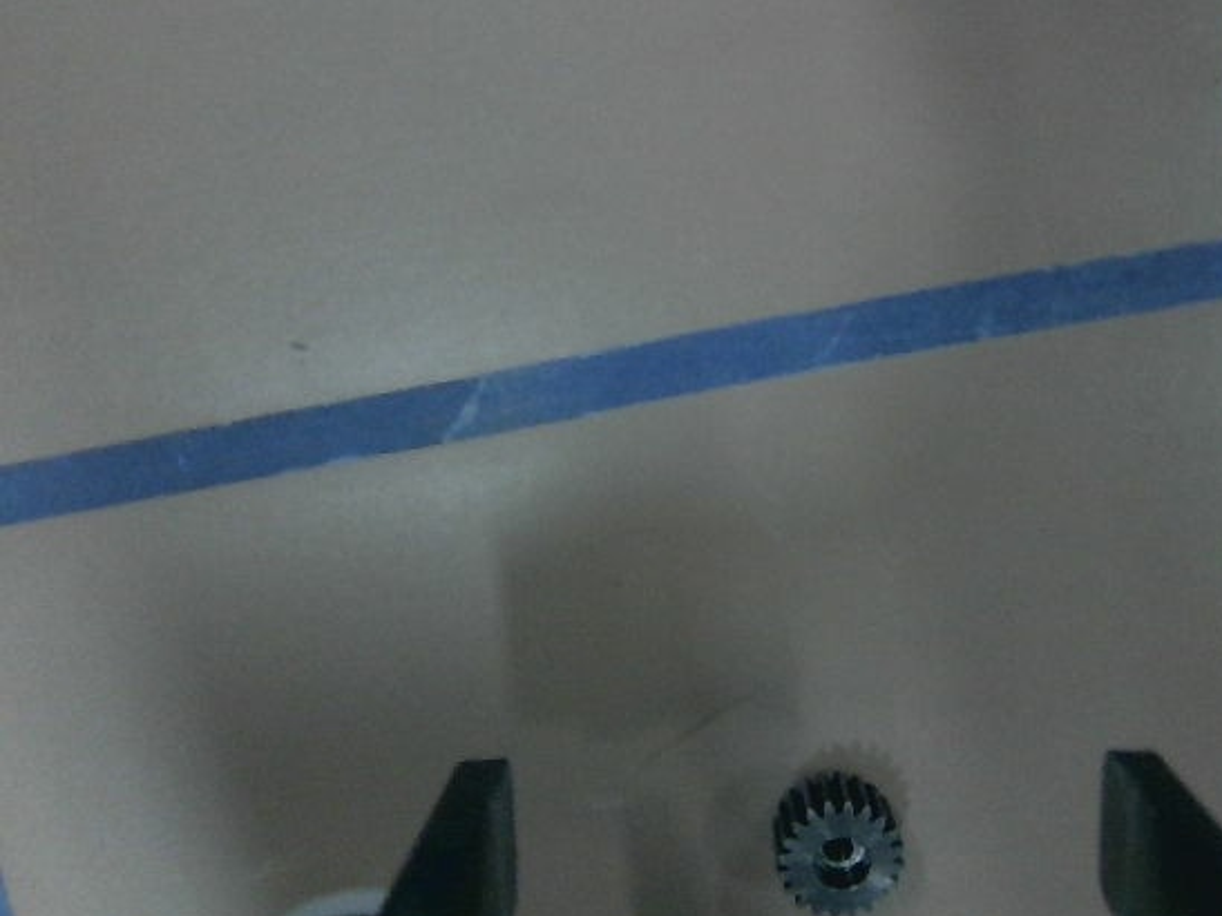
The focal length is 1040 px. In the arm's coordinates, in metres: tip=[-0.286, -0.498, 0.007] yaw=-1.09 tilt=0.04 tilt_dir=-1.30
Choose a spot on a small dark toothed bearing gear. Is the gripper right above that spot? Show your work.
Small dark toothed bearing gear: at (836, 847)
Where the gripper would land: (788, 725)
Error right in the picture ≈ 0.007 m
Error up in the picture ≈ -0.021 m
Picture right, in the arm's axes = (cos(yaw), sin(yaw)) = (cos(-1.09), sin(-1.09)) = (0.462, -0.887)
Picture up, in the arm's axes = (-sin(yaw), cos(yaw)) = (0.887, 0.462)
Move = error right · picture right + error up · picture up = 0.007 · (0.462, -0.887) + (-0.021) · (0.887, 0.462) = (-0.015, -0.016) m
Goal = tip + move = (-0.286, -0.498) + (-0.015, -0.016) = (-0.301, -0.514) m
Length of the move = √((-0.015)² + (-0.016)²) = 0.022 m
Lined up (within 0.02 m)? 0.022 ≥ 0.02, so no
